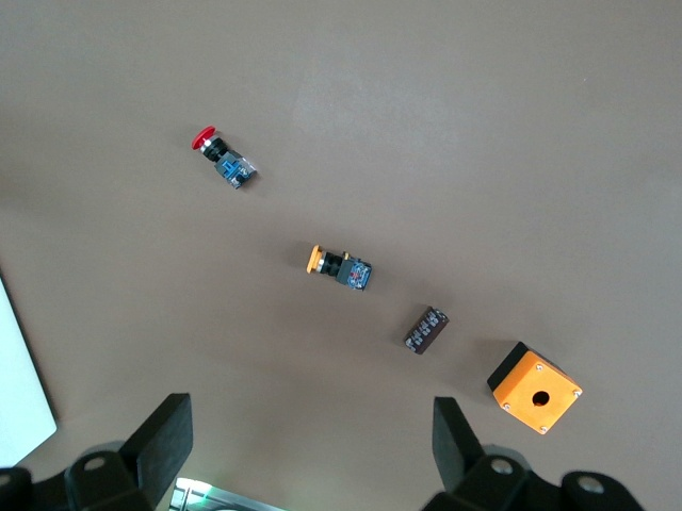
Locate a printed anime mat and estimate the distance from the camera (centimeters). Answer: No printed anime mat in view
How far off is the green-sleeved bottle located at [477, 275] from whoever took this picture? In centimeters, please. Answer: Not visible
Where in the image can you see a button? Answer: [223, 160]
